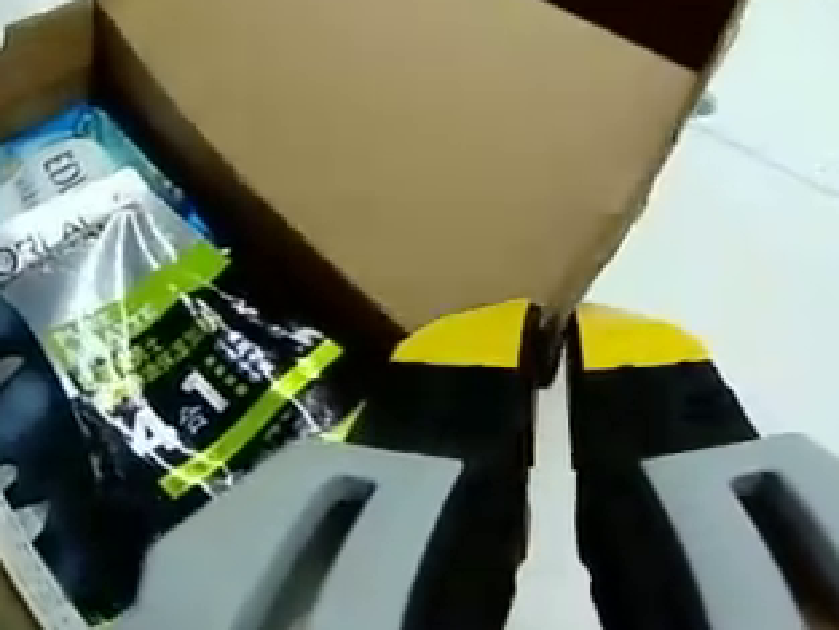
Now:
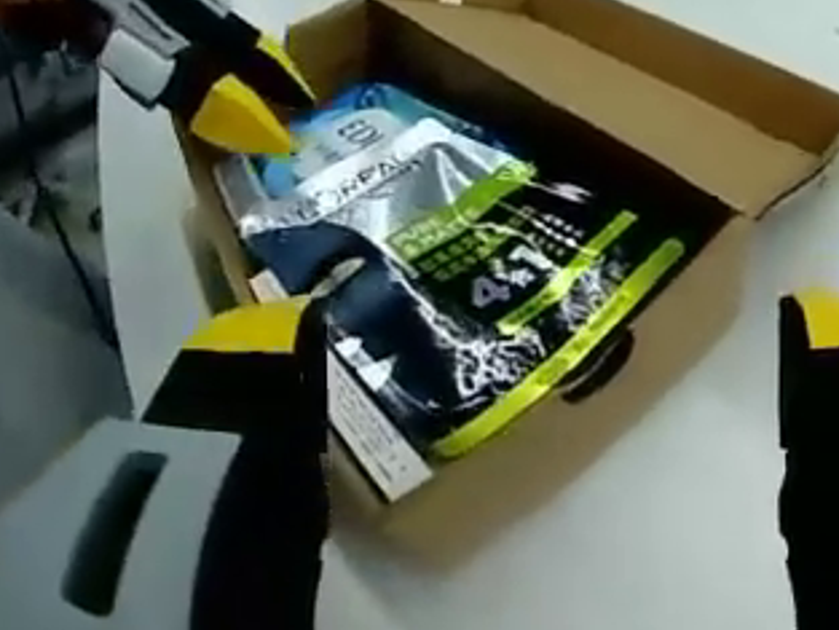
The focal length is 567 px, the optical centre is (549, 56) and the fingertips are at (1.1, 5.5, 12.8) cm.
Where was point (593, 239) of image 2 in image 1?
[284, 376]
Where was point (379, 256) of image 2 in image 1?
[40, 357]
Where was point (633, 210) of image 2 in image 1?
[336, 342]
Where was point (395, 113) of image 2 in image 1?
[105, 150]
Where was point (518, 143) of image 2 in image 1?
[213, 221]
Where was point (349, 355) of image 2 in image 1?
[5, 489]
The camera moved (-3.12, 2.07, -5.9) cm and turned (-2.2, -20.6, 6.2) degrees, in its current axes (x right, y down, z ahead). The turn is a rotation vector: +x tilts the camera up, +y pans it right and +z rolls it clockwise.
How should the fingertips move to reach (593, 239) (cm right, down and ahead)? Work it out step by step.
Same point in image 1: (284, 376)
Lens distortion: too large to triangulate
Estimated depth ~ 20.7 cm
Right of the camera ~ 1.7 cm
Down from the camera ~ 7.0 cm
From the fingertips = (right, down, depth) - fingertips = (1.7, 7.0, 20.7) - (1.1, 5.5, 12.8) = (0.6, 1.5, 7.9) cm
Between the fingers? no
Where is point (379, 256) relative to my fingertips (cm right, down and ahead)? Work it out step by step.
Same point in image 1: (40, 357)
Lens distortion: too large to triangulate
Estimated depth ~ 20.6 cm
Right of the camera ~ -6.7 cm
Down from the camera ~ 7.9 cm
From the fingertips = (right, down, depth) - fingertips = (-6.7, 7.9, 20.6) - (1.1, 5.5, 12.8) = (-7.8, 2.4, 7.8) cm
Between the fingers? no
